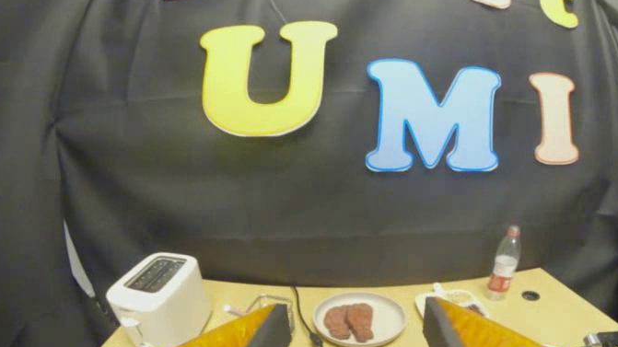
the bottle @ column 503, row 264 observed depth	60.1 cm.
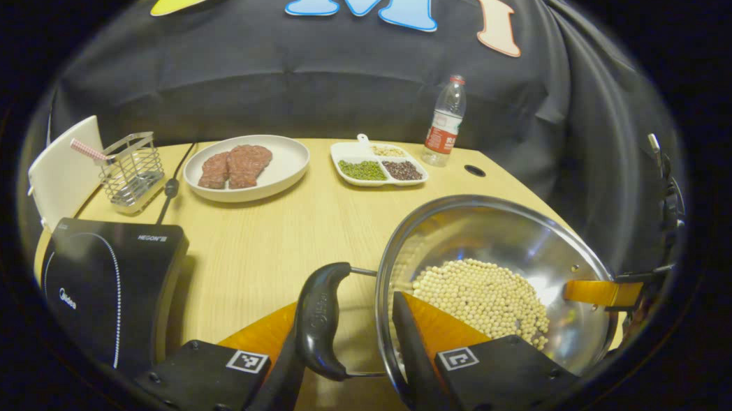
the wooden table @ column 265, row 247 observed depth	22.4 cm.
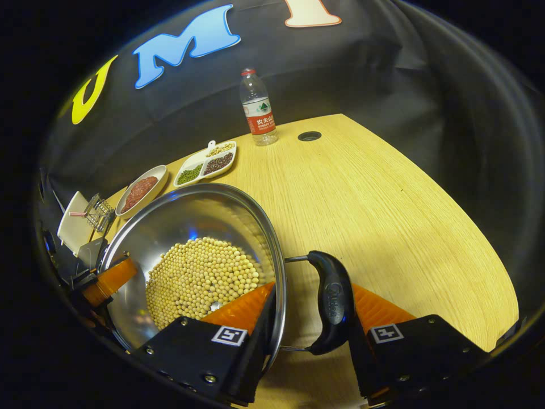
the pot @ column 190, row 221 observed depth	23.0 cm.
